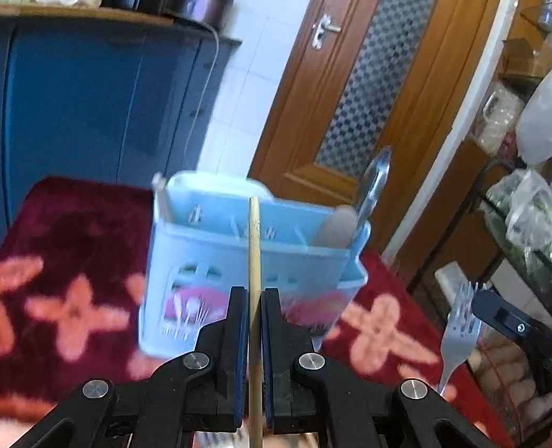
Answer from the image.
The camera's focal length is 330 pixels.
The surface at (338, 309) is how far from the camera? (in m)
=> 0.296 m
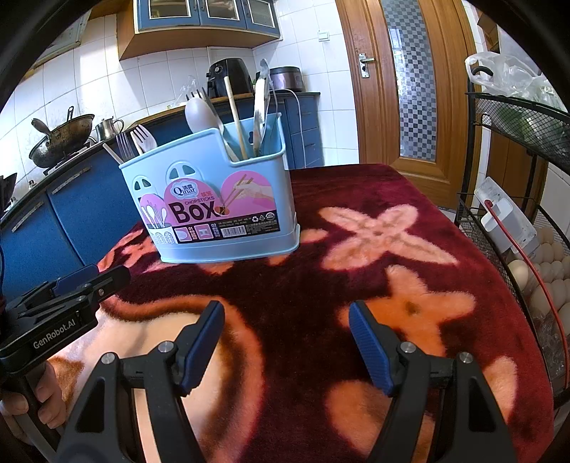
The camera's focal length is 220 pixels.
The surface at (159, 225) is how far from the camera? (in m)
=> 0.224 m
